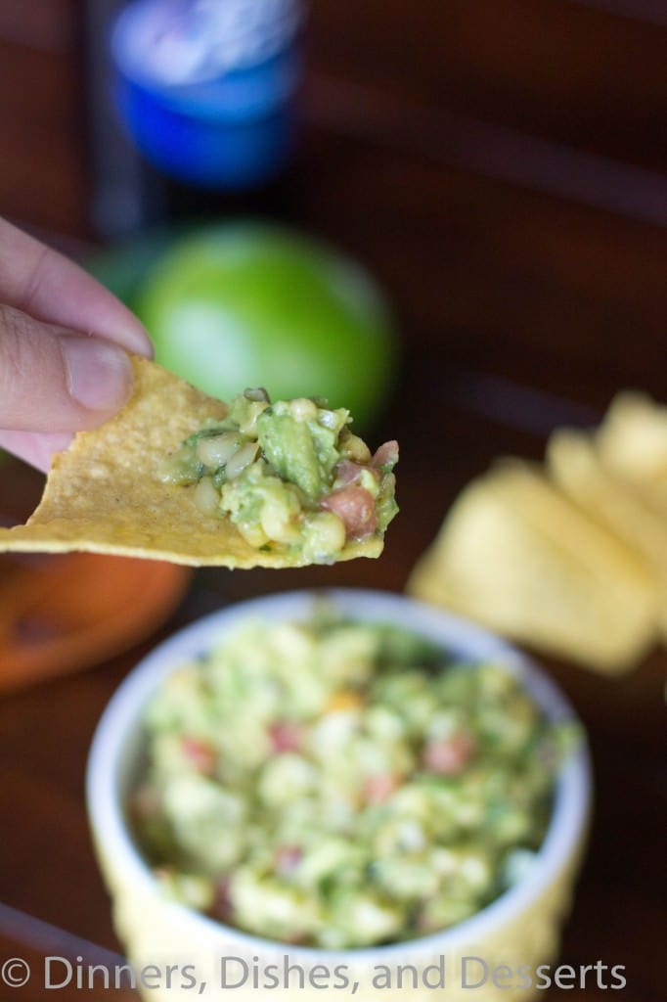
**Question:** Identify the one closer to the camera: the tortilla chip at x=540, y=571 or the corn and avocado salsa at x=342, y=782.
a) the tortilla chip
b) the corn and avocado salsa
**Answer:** b

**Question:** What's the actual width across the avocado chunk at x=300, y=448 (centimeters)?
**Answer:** 1.4 cm

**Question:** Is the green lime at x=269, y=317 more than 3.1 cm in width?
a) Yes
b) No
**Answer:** a

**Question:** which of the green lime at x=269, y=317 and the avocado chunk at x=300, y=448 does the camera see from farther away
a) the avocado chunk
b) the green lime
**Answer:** b

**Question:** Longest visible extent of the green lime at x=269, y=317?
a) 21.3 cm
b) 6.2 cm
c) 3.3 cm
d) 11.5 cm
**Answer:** b

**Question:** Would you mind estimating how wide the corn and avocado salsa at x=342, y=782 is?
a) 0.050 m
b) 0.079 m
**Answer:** b

